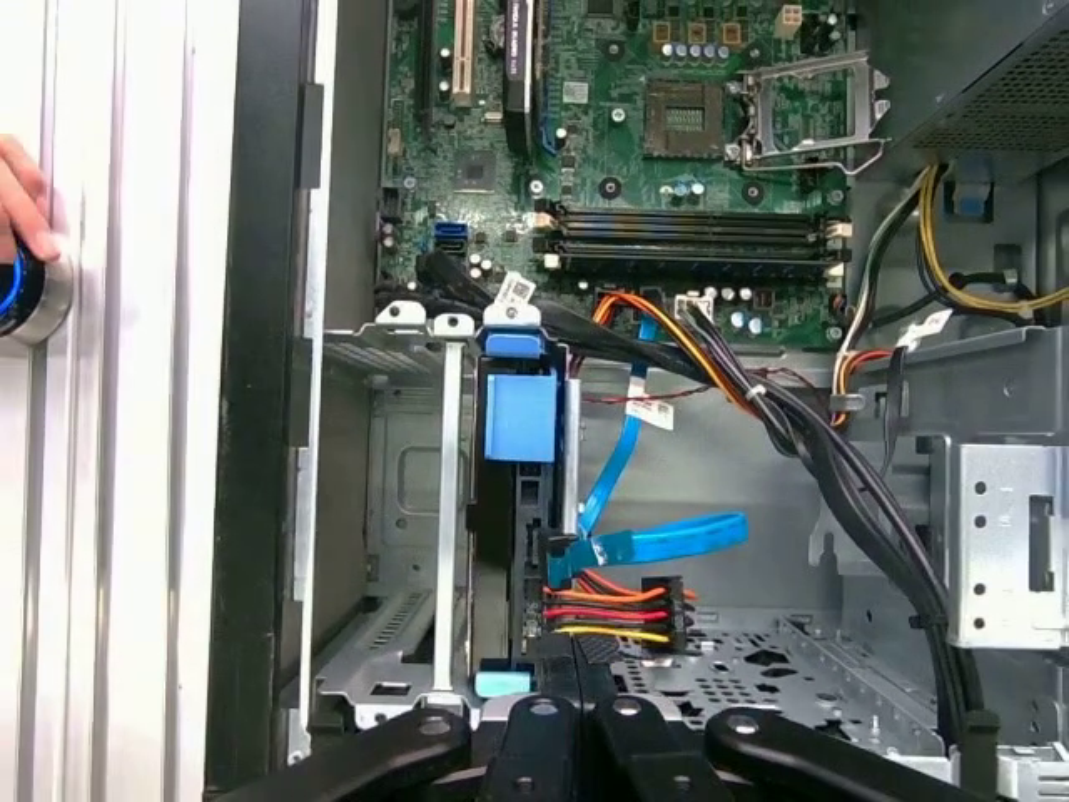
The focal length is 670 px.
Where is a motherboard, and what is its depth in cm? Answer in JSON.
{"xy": [562, 151], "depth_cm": 34.8}
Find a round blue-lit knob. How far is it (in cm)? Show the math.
Location: (35, 288)
Opposite edges: (35, 258), (35, 343)
Size in pixels = 343 - 258 = 85 px
Actual size: about 4.7 cm
Depth = focal length * actual size / size in pixels = 670 * 4.7 / 85 = 37.0 cm
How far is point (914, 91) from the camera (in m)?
0.299
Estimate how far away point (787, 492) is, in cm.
35.8
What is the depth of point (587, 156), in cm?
34.8
